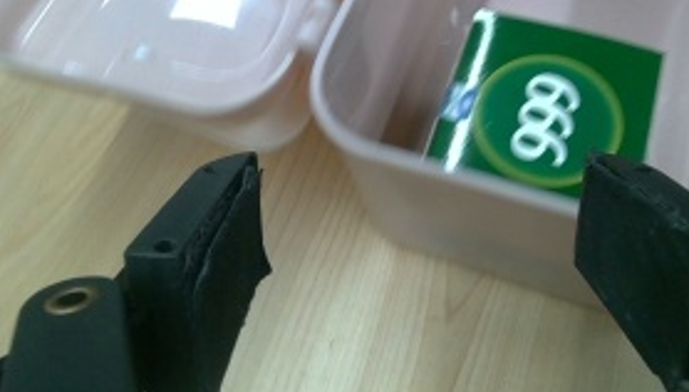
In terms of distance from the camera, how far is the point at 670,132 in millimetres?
261

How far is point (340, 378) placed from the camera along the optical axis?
9.86 inches

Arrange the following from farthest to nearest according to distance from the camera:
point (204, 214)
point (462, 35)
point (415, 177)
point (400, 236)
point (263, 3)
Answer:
point (462, 35) > point (400, 236) > point (263, 3) > point (415, 177) > point (204, 214)

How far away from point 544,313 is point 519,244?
0.067 metres

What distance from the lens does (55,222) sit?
0.299 m

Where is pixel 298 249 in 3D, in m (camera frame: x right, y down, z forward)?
(-0.023, 0.026, 0.273)

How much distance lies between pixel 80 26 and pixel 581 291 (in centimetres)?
24.5

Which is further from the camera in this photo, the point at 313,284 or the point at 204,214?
the point at 313,284

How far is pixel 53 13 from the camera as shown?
24.4 centimetres

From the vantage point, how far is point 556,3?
0.294 metres

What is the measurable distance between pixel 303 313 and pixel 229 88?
0.116 metres

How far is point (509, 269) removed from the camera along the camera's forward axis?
23.3 cm

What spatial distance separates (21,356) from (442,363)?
0.690 ft

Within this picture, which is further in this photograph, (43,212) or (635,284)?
(43,212)

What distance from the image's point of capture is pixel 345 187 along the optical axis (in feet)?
0.916

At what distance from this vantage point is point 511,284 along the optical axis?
0.251 meters

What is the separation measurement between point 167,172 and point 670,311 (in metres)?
0.267

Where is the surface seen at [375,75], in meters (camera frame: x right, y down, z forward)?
(0.013, -0.048, 0.212)

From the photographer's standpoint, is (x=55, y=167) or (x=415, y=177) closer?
(x=415, y=177)

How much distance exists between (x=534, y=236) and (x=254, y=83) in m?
0.116

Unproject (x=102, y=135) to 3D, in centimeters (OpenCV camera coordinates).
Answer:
(-13.9, -3.5, 31.3)

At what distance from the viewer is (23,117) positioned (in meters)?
0.326

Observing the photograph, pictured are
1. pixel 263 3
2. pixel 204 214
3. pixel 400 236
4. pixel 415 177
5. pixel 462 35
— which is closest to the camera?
pixel 204 214
